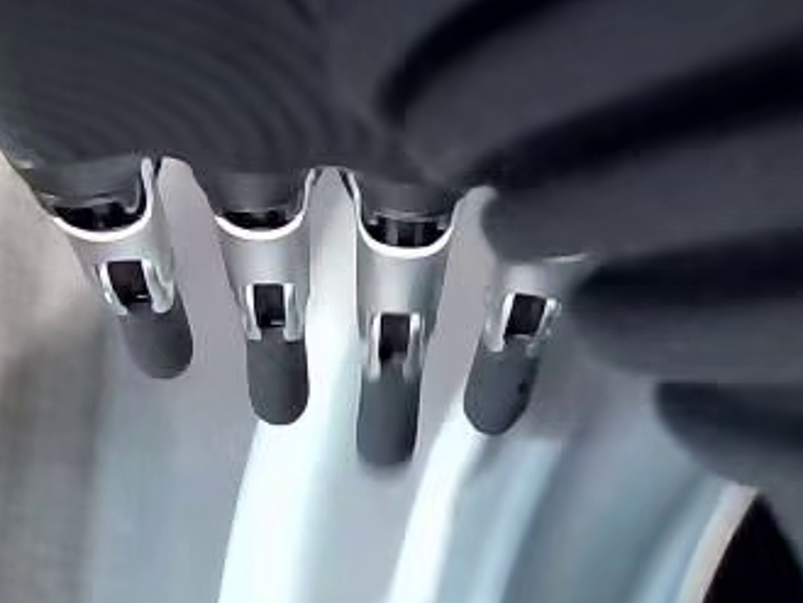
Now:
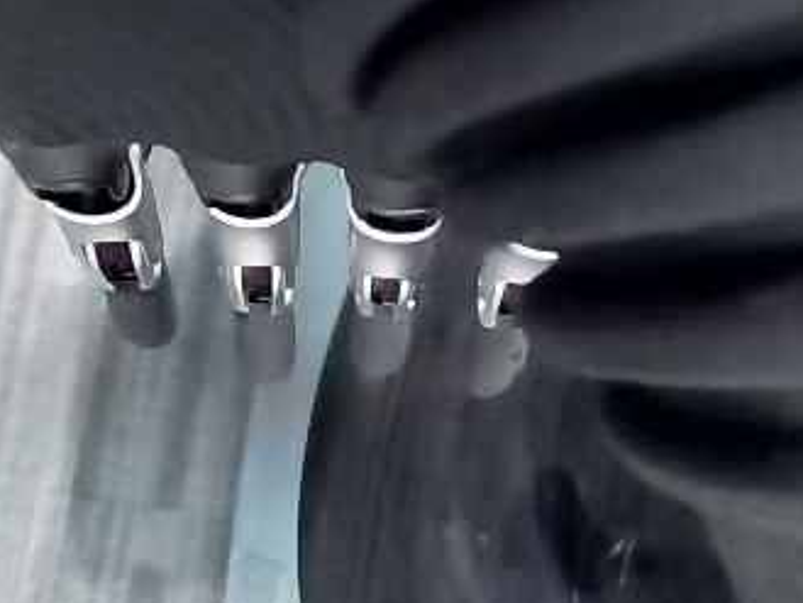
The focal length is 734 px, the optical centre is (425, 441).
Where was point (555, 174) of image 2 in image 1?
on the gripper
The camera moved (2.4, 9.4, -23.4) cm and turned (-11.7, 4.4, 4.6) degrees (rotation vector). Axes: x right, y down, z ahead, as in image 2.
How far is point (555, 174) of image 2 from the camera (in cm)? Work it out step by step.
Same point in image 1: it moves with the camera, so can't triangulate
Depth ≈ 6.3 cm
